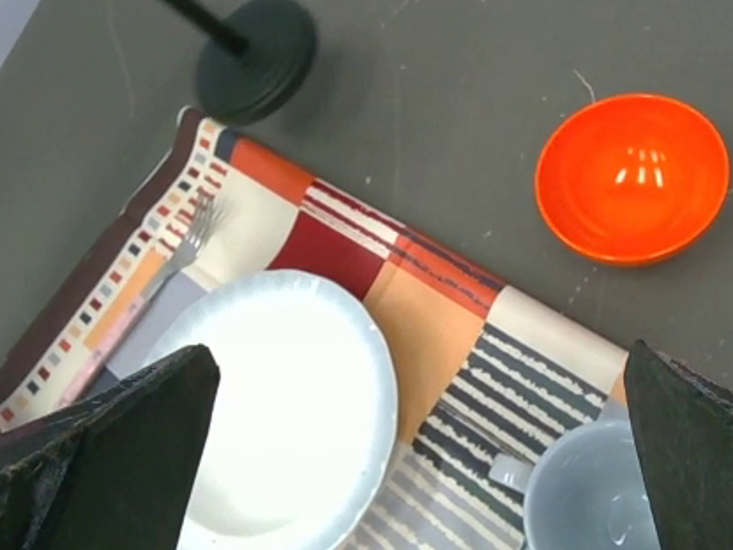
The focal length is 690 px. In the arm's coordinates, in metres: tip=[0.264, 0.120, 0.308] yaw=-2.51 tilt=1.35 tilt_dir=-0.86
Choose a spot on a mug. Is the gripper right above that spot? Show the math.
Mug: at (589, 520)
Where the gripper would land: (574, 500)
Error right in the image ~ 0.004 m
Error up in the image ~ -0.008 m
Image right, in the arm's axes = (cos(yaw), sin(yaw)) = (cos(-2.51), sin(-2.51)) = (-0.807, -0.590)
Image up, in the arm's axes = (-sin(yaw), cos(yaw)) = (0.590, -0.807)
Move = error right * image right + error up * image up = 0.004 * (-0.807, -0.590) + (-0.008) * (0.590, -0.807) = (-0.008, 0.004) m
New position = tip + move = (0.264, 0.120) + (-0.008, 0.004) = (0.256, 0.124) m
Distance to move = sqrt((-0.008)**2 + 0.004**2) = 0.009 m
Lined up (within 0.02 m)? 0.009 < 0.02, so yes
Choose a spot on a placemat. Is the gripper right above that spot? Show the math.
Placemat: at (495, 370)
Where the gripper would land: (574, 500)
Error right in the image ~ -0.052 m
Error up in the image ~ 0.090 m
Image right, in the arm's axes = (cos(yaw), sin(yaw)) = (cos(-2.51), sin(-2.51)) = (-0.807, -0.590)
Image up, in the arm's axes = (-sin(yaw), cos(yaw)) = (0.590, -0.807)
Move = error right * image right + error up * image up = -0.052 * (-0.807, -0.590) + 0.090 * (0.590, -0.807) = (0.095, -0.042) m
New position = tip + move = (0.264, 0.120) + (0.095, -0.042) = (0.359, 0.078) m
Distance to move = sqrt(0.095**2 + (-0.042)**2) = 0.104 m
Lined up (within 0.02 m)? 0.104 >= 0.02, so no
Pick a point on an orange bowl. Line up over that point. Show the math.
Orange bowl: at (633, 172)
Where the gripper would land: (574, 500)
Error right in the image ~ 0.051 m
Error up in the image ~ 0.200 m
Image right, in the arm's axes = (cos(yaw), sin(yaw)) = (cos(-2.51), sin(-2.51)) = (-0.807, -0.590)
Image up, in the arm's axes = (-sin(yaw), cos(yaw)) = (0.590, -0.807)
Move = error right * image right + error up * image up = 0.051 * (-0.807, -0.590) + 0.200 * (0.590, -0.807) = (0.077, -0.191) m
New position = tip + move = (0.264, 0.120) + (0.077, -0.191) = (0.341, -0.071) m
Distance to move = sqrt(0.077**2 + (-0.191)**2) = 0.206 m
Lined up before the move (within 0.02 m)? 0.206 >= 0.02, so no
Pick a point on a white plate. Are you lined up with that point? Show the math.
White plate: at (306, 405)
Where the gripper would land: (574, 500)
Error right in the image ~ -0.184 m
Error up in the image ~ 0.076 m
Image right, in the arm's axes = (cos(yaw), sin(yaw)) = (cos(-2.51), sin(-2.51)) = (-0.807, -0.590)
Image up, in the arm's axes = (-sin(yaw), cos(yaw)) = (0.590, -0.807)
Move = error right * image right + error up * image up = -0.184 * (-0.807, -0.590) + 0.076 * (0.590, -0.807) = (0.193, 0.047) m
New position = tip + move = (0.264, 0.120) + (0.193, 0.047) = (0.457, 0.167) m
Distance to move = sqrt(0.193**2 + 0.047**2) = 0.199 m
Lined up (within 0.02 m)? 0.199 >= 0.02, so no
